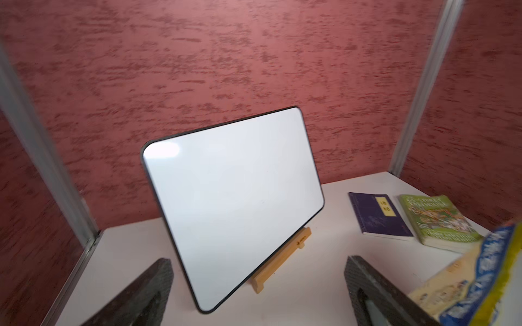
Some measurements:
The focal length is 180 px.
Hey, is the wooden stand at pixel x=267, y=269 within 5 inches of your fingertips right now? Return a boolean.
false
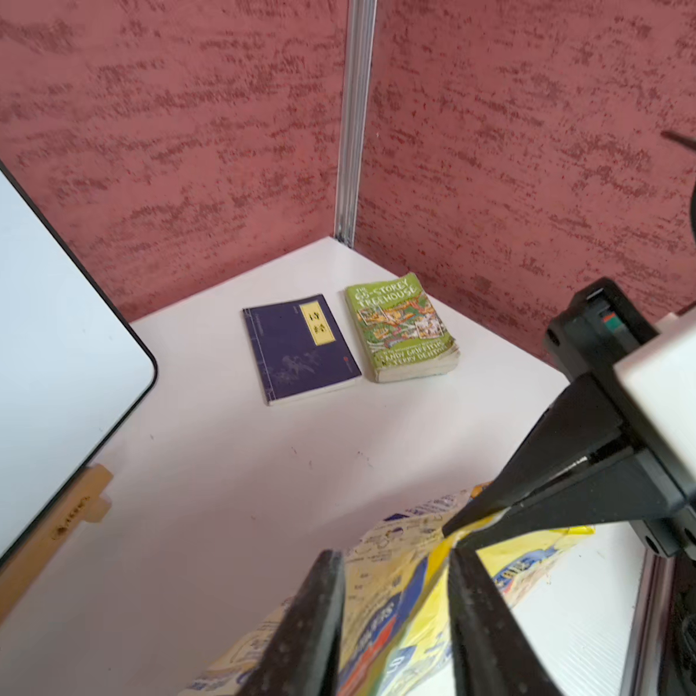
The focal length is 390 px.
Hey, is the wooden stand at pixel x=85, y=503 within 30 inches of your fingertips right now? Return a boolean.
true
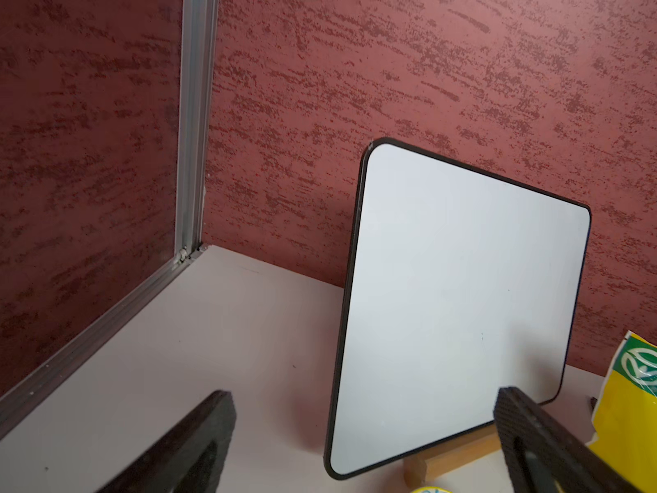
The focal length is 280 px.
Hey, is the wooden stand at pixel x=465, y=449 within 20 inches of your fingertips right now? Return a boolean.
true
